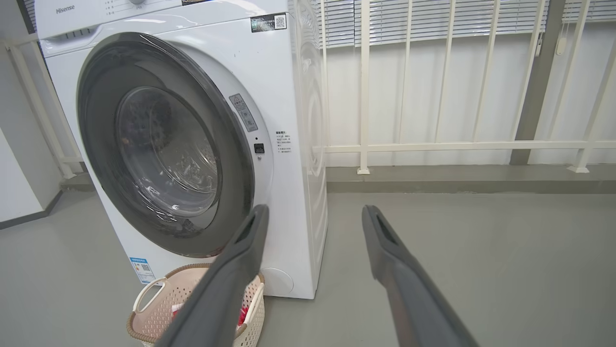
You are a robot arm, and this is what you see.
From where the picture was taken, the white railing @ (457, 145) is about 119.6 cm away.
The estimated distance from the spot at (566, 77) to the white railing @ (457, 145) is 52.5 cm.
Measured in 3D, the distance from the spot at (389, 105) to the spot at (183, 182) is 104.2 cm.
The depth of the spot at (389, 105) is 122.3 cm.
The spot at (566, 77) appears at a camera distance of 98.4 cm.
